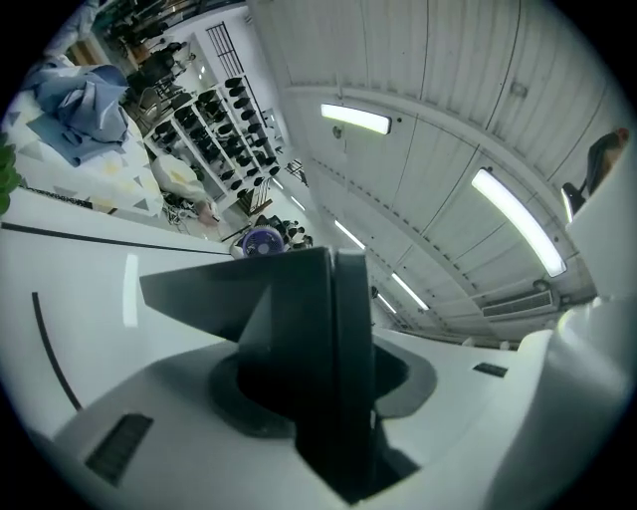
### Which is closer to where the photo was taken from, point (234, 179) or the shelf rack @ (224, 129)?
the shelf rack @ (224, 129)

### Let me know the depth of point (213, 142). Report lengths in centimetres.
The depth is 193.9 centimetres.

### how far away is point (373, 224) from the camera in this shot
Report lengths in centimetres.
Roughly 376.2 centimetres.

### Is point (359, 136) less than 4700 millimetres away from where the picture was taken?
Yep

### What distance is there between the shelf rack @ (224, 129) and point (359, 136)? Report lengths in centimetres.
About 231.6 centimetres, straight-line.

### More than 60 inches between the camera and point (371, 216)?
Yep

